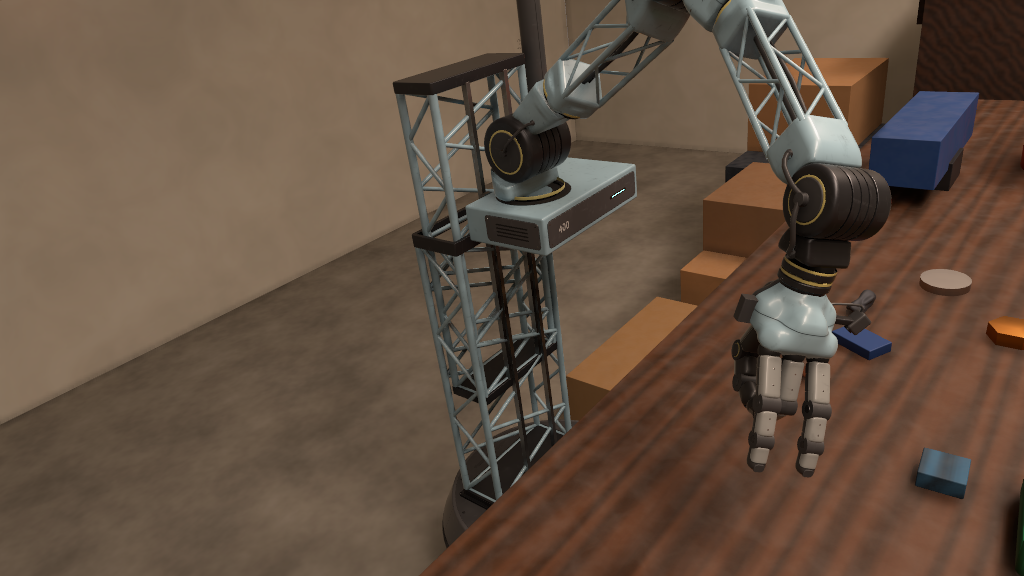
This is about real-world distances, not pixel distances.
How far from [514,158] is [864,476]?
2.692 ft

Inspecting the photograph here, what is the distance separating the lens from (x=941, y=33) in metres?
2.880

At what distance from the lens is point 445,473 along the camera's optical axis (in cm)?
241.6

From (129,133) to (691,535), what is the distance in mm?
3209

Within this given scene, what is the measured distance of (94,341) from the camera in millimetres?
3295

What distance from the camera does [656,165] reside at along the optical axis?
5.127 meters

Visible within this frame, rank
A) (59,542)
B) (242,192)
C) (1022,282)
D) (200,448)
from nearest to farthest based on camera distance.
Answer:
(1022,282) → (59,542) → (200,448) → (242,192)

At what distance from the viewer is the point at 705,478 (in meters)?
1.074

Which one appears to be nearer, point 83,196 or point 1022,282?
point 1022,282

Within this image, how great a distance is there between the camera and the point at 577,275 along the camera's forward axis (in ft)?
12.026

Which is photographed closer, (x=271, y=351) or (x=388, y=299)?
(x=271, y=351)

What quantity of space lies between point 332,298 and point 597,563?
3.053 m

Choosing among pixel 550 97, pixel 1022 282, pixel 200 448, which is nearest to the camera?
pixel 550 97

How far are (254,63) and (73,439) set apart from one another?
1999 mm

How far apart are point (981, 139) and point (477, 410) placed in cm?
197.0

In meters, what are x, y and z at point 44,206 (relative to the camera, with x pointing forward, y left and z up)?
(3.028, 2.023, 0.353)

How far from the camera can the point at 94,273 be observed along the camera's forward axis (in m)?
3.236

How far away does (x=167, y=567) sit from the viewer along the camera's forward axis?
218.8 cm

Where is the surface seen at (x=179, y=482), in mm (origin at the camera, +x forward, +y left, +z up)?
(2553, 1214, -710)

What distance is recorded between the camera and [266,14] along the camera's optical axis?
143.07 inches

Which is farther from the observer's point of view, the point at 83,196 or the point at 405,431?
the point at 83,196

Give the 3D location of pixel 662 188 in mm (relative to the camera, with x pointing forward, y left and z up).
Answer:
(4677, -1006, 665)

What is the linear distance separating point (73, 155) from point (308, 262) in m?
1.355
